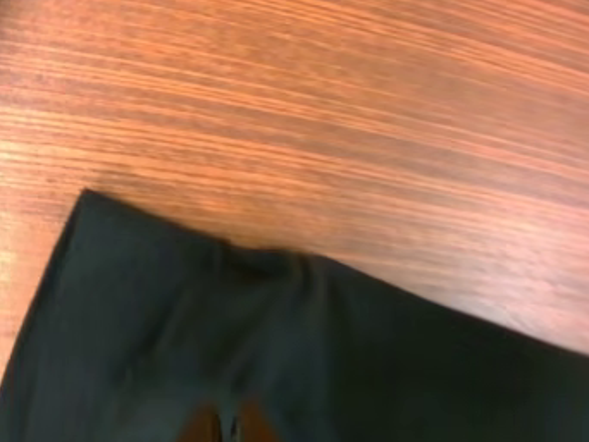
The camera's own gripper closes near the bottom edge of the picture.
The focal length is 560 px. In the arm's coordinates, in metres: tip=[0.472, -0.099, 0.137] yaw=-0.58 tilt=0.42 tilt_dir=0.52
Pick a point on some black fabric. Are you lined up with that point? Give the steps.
Black fabric: at (462, 432)
Spot straight below the gripper: (161, 278)
Gap right in the picture ~ 0.150 m
Gap up in the picture ~ -0.083 m
Picture right, in the arm's axes = (cos(yaw), sin(yaw)) = (cos(-0.58), sin(-0.58)) = (0.836, -0.548)
Picture up, in the arm's axes = (-sin(yaw), cos(yaw)) = (0.548, 0.836)
Move = gap right * picture right + gap up * picture up = 0.150 * (0.836, -0.548) + (-0.083) * (0.548, 0.836) = (0.080, -0.152) m
Target = tip + move = (0.472, -0.099) + (0.080, -0.152) = (0.552, -0.251) m
Length of the move = sqrt(0.080**2 + (-0.152)**2) = 0.172 m
Lined up (within 0.02 m)? 0.172 >= 0.02, so no
